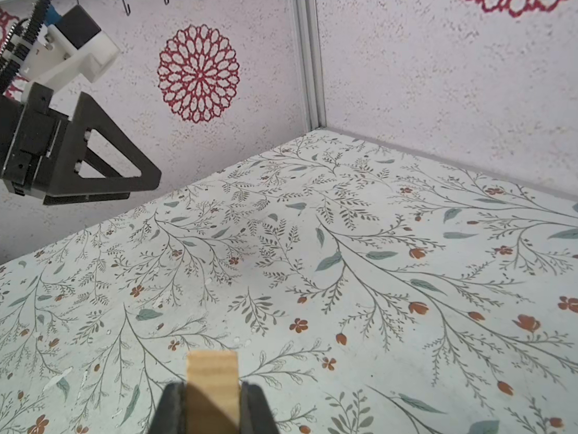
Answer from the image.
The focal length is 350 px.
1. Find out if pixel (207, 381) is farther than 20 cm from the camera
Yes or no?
no
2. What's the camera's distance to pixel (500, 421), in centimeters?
26.4 cm
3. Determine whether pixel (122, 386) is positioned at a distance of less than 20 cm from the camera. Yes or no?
no
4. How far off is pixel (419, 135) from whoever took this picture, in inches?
24.9 in
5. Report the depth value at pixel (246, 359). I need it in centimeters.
31.7 cm
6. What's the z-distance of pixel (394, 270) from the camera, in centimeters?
38.8 cm
